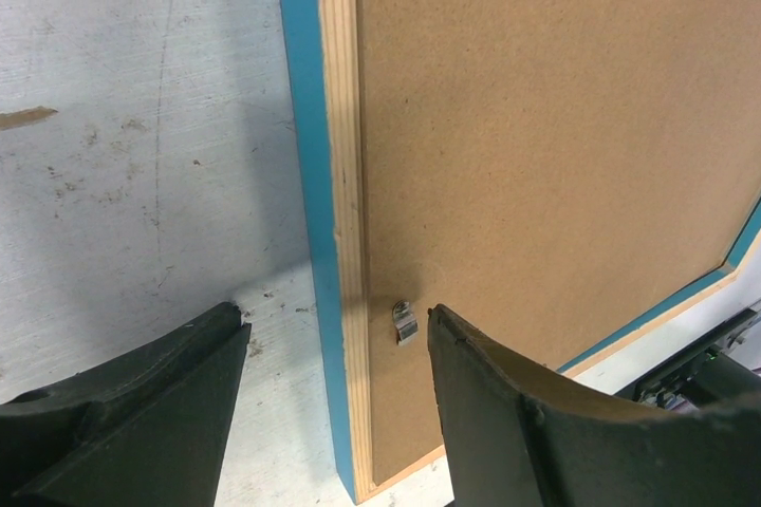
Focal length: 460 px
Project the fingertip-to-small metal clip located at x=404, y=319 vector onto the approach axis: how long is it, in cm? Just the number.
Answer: 0.8
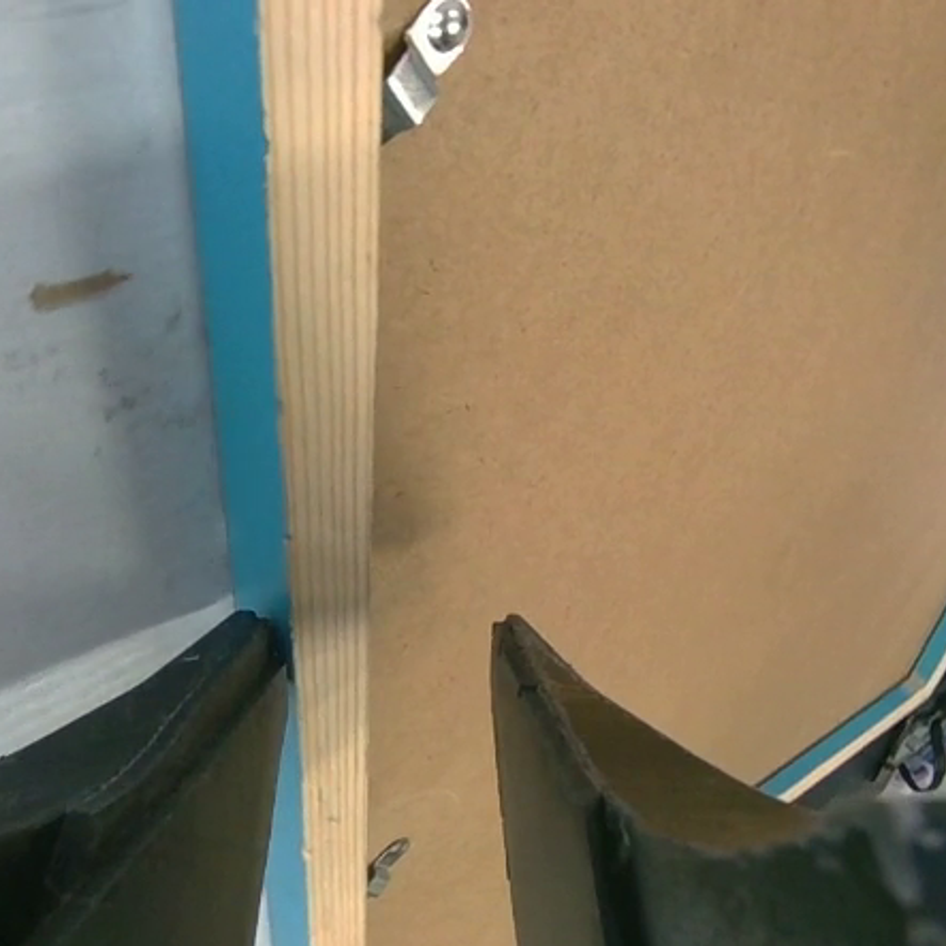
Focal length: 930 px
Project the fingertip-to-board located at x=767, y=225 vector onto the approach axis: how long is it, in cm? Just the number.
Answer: 7.8
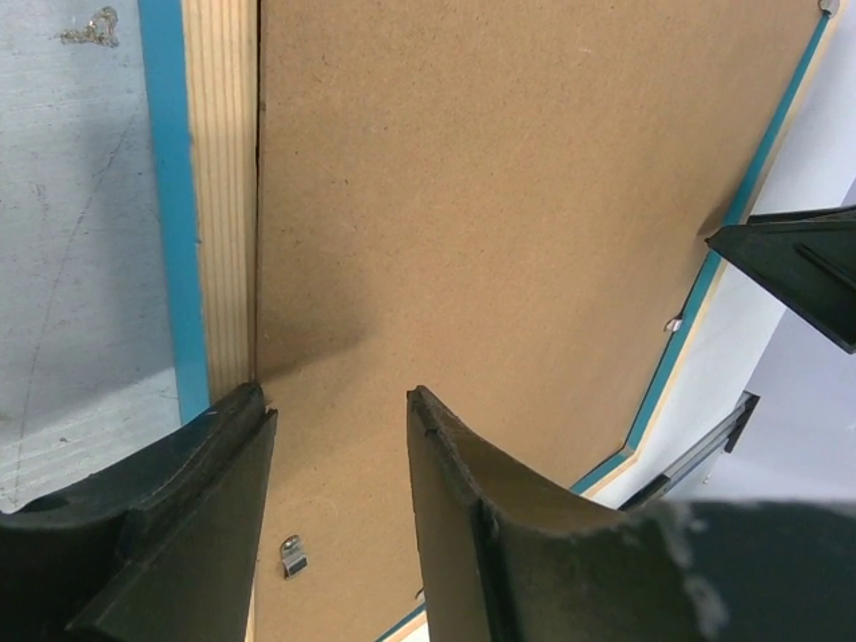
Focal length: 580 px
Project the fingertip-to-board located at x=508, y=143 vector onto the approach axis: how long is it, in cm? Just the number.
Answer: 6.7
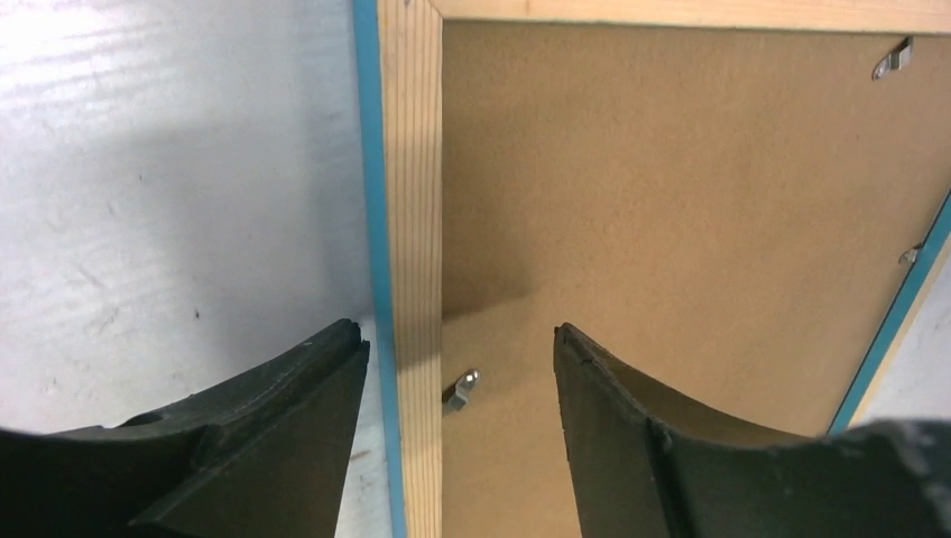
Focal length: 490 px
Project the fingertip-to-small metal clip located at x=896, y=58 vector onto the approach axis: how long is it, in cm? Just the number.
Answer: 11.2
